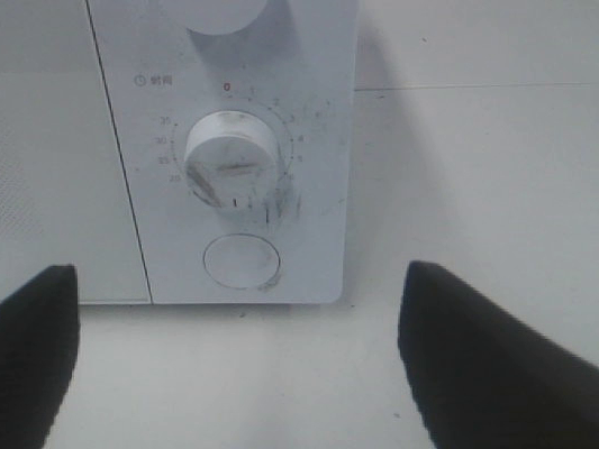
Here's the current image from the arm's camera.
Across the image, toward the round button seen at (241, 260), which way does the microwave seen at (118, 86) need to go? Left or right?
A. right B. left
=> A
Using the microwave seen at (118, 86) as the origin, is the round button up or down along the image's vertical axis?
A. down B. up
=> A
